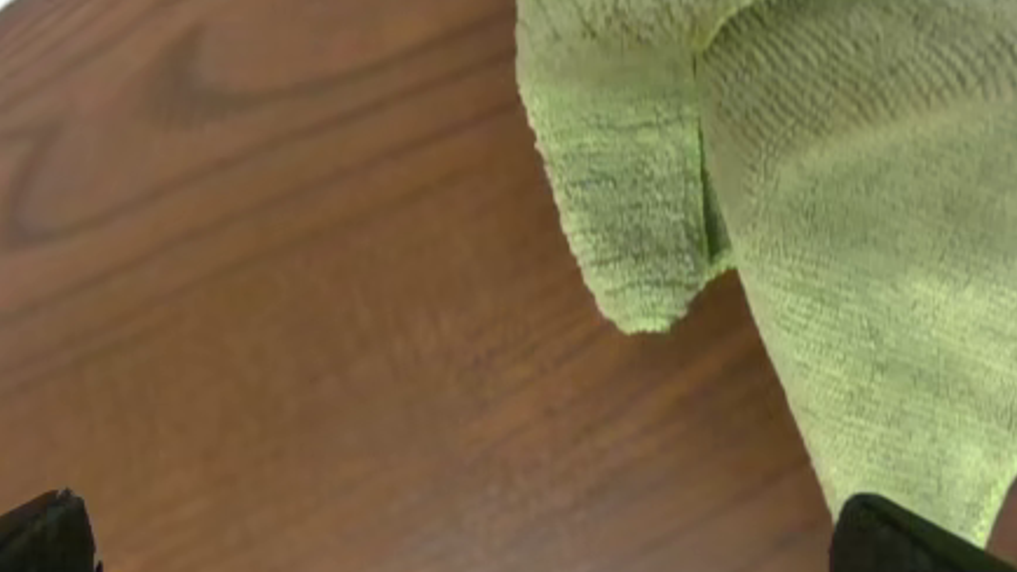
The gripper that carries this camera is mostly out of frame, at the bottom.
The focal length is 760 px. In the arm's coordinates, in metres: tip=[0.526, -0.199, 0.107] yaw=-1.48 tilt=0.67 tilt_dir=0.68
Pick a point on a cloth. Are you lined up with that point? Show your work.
Cloth: at (863, 52)
Going straight down, the gripper lands at: (628, 456)
Gap right in the picture ≈ 0.055 m
Gap up in the picture ≈ 0.082 m
Picture right, in the arm's axes = (cos(yaw), sin(yaw)) = (cos(-1.48), sin(-1.48)) = (0.091, -0.996)
Picture up, in the arm's axes = (-sin(yaw), cos(yaw)) = (0.996, 0.091)
Move = gap right * picture right + gap up * picture up = 0.055 * (0.091, -0.996) + 0.082 * (0.996, 0.091) = (0.087, -0.047) m
Goal = tip + move = (0.526, -0.199) + (0.087, -0.047) = (0.613, -0.246) m
Length of the move = sqrt(0.087^2 + (-0.047)^2) = 0.099 m
Lined up (within 0.02 m)? 0.099 >= 0.02, so no
